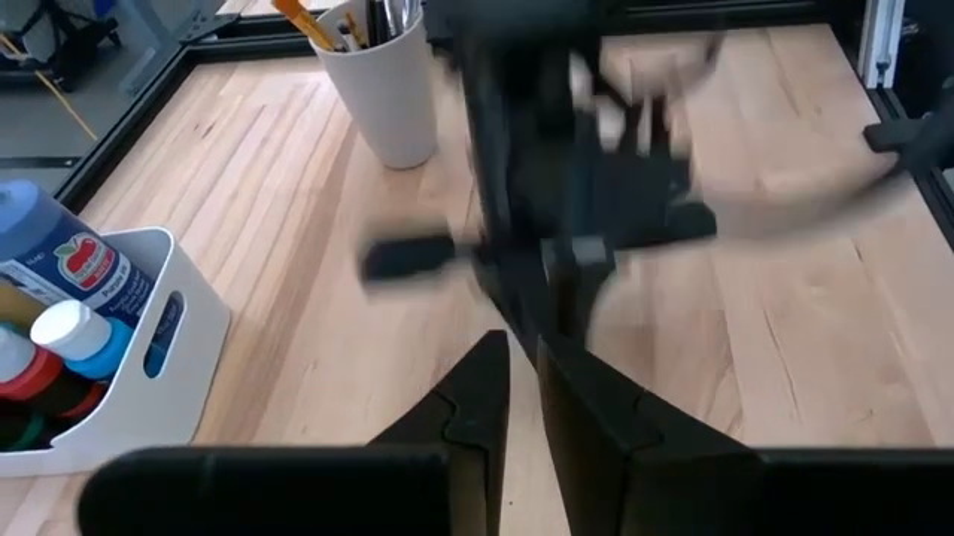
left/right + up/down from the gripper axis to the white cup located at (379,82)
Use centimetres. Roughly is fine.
left 9 cm, up 7 cm

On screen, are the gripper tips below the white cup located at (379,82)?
yes

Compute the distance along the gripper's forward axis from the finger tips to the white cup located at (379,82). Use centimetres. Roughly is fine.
about 30 cm

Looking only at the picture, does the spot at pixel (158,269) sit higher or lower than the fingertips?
higher

